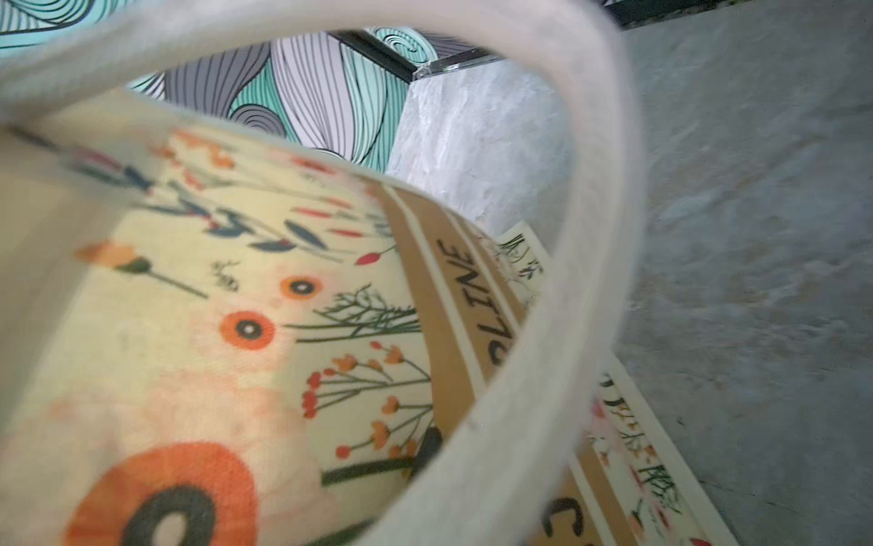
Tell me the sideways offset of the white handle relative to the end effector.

right: 0.7 centimeters

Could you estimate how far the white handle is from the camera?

6.7 centimeters

